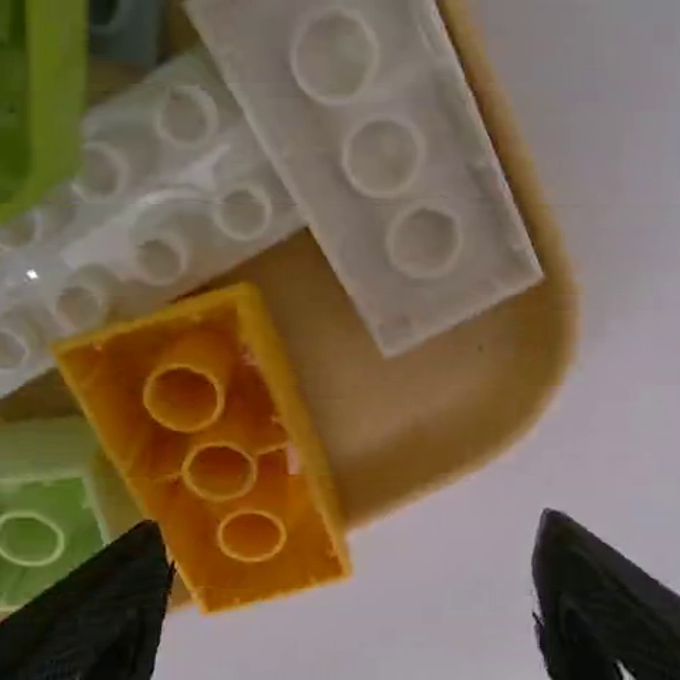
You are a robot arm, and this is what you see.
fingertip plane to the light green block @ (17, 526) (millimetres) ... 8
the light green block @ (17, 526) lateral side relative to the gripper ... left
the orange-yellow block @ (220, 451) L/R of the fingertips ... left
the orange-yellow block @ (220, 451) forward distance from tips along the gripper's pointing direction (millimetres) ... 14
